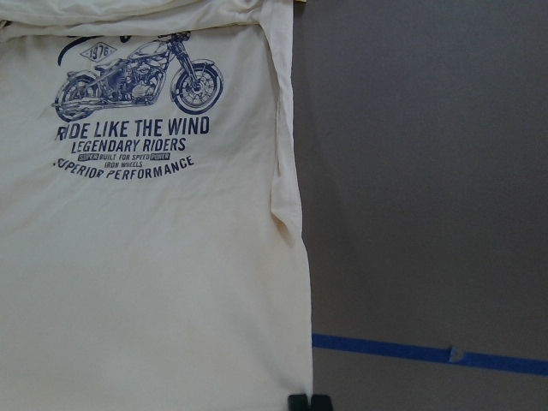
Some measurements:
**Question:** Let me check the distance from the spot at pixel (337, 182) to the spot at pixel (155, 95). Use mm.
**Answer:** From the spot at pixel (337, 182) to the spot at pixel (155, 95) it is 187 mm.

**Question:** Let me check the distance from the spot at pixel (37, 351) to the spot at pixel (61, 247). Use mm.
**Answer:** From the spot at pixel (37, 351) to the spot at pixel (61, 247) it is 88 mm.

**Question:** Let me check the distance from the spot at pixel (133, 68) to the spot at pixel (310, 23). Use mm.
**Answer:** From the spot at pixel (133, 68) to the spot at pixel (310, 23) it is 173 mm.

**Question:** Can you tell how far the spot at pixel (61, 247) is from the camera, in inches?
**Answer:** From the lens, the spot at pixel (61, 247) is about 13.8 in away.

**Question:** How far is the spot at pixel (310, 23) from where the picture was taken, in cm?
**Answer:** The spot at pixel (310, 23) sits 36.0 cm from the camera.

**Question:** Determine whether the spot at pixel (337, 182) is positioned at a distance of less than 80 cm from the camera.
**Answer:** yes

